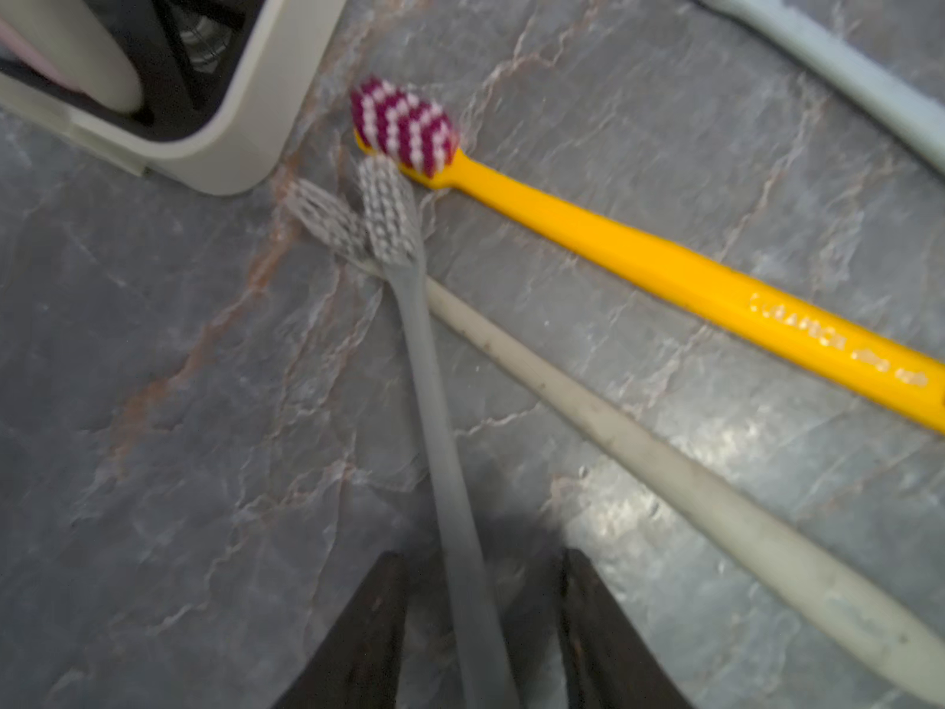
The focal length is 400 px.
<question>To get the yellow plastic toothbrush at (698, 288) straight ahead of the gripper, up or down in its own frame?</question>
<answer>Up.</answer>
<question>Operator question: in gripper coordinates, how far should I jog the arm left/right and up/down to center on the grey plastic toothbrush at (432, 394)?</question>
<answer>10 mm left, 35 mm up.</answer>
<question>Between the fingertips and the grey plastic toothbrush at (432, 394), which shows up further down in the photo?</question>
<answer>The fingertips.</answer>
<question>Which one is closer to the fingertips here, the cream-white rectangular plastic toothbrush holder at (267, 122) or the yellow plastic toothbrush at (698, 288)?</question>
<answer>The yellow plastic toothbrush.</answer>
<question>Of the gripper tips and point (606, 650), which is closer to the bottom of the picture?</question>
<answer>Point (606, 650).</answer>
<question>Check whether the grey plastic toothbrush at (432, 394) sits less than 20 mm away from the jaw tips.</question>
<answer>No.</answer>
